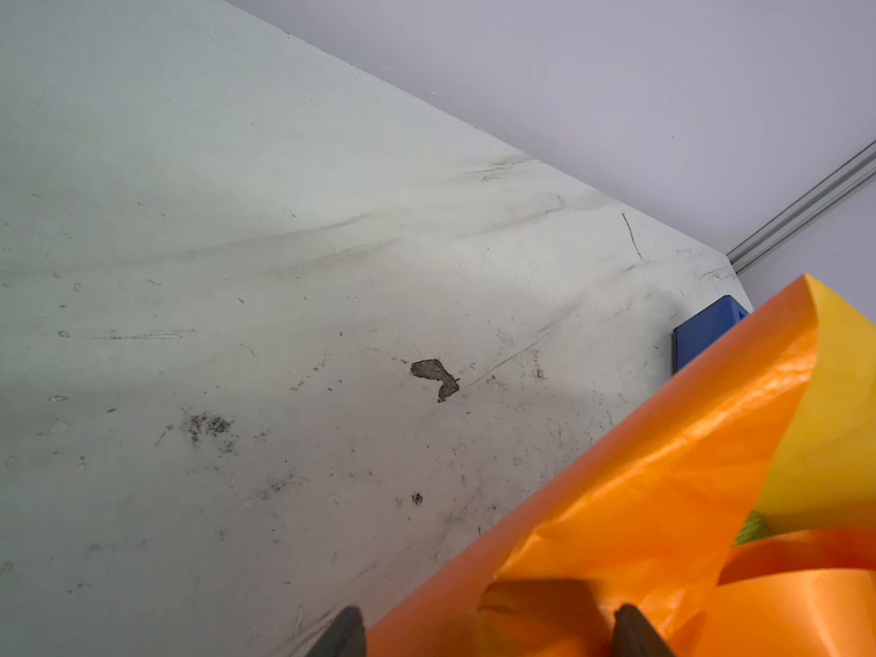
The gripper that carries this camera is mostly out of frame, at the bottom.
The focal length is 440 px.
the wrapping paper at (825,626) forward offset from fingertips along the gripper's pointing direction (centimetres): 0.9
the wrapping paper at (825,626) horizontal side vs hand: right
